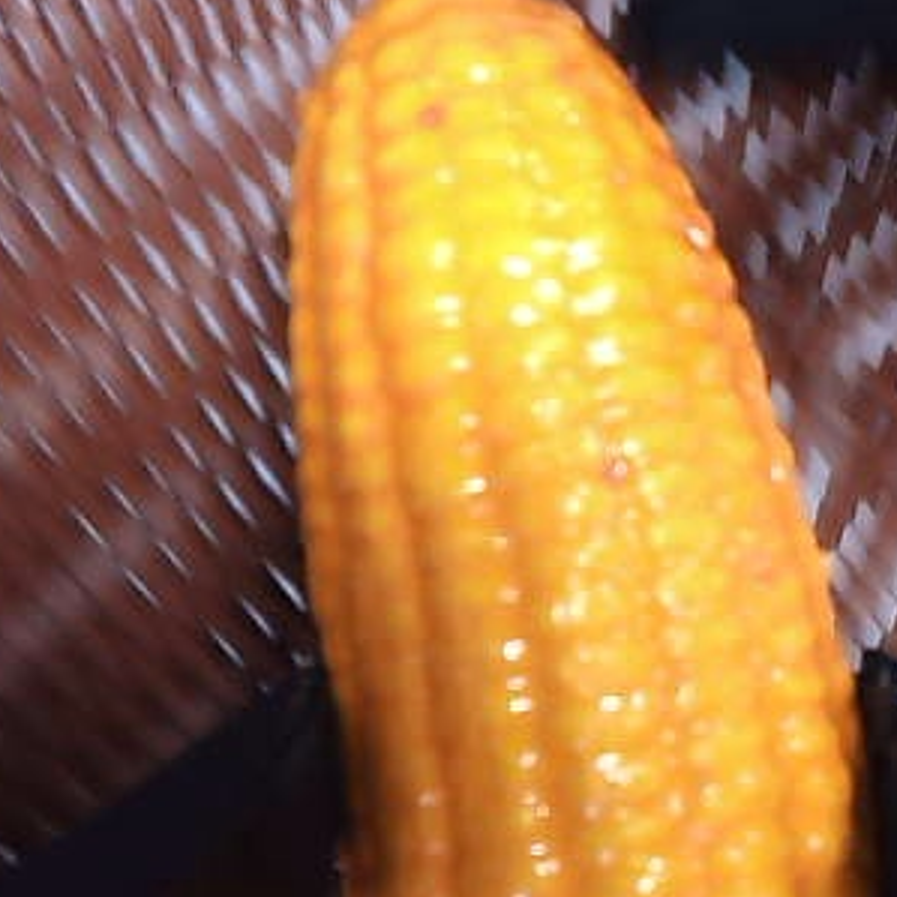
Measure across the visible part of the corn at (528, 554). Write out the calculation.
Physical size ≈ 5.8 cm
Opposite edges: (311, 578), (809, 524)
Size in pixels = √((809 - 311)² + (578 - 524)²) = 501 px
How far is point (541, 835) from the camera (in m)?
0.137
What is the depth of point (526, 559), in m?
0.141
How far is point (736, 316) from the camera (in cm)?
17.2
